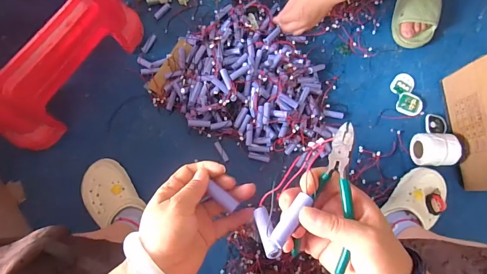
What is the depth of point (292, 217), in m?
0.270
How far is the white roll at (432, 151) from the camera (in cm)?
74.1
